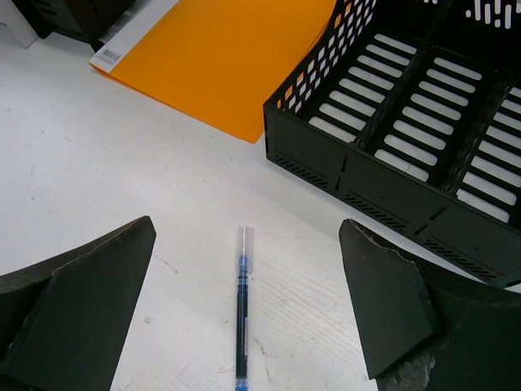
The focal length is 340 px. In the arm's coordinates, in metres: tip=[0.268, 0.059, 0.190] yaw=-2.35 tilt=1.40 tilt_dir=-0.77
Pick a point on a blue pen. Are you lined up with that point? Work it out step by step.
Blue pen: pixel (245, 232)
Where the gripper would land if it went straight down: (260, 303)
Offset right in the image ≈ -0.016 m
Offset up in the image ≈ 0.067 m
Image right, in the arm's axes = (cos(yaw), sin(yaw)) = (cos(-2.35), sin(-2.35)) = (-0.703, -0.711)
Image up, in the arm's axes = (-sin(yaw), cos(yaw)) = (0.711, -0.703)
Move = offset right · image right + offset up · image up = -0.016 · (-0.703, -0.711) + 0.067 · (0.711, -0.703) = (0.059, -0.036) m
Target = tip + move = (0.268, 0.059) + (0.059, -0.036) = (0.327, 0.023) m
Length of the move = √(0.059² + (-0.036)²) = 0.069 m
Lined up (within 0.02 m)? 0.069 ≥ 0.02, so no
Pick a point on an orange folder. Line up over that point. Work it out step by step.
Orange folder: pixel (222, 50)
Where the gripper would land if it went straight down: (260, 303)
Offset right in the image ≈ -0.053 m
Offset up in the image ≈ 0.317 m
Image right, in the arm's axes = (cos(yaw), sin(yaw)) = (cos(-2.35), sin(-2.35)) = (-0.703, -0.711)
Image up, in the arm's axes = (-sin(yaw), cos(yaw)) = (0.711, -0.703)
Move = offset right · image right + offset up · image up = -0.053 · (-0.703, -0.711) + 0.317 · (0.711, -0.703) = (0.263, -0.185) m
Target = tip + move = (0.268, 0.059) + (0.263, -0.185) = (0.531, -0.126) m
Length of the move = √(0.263² + (-0.185)²) = 0.322 m
Already lined up (within 0.02 m)? 0.322 ≥ 0.02, so no
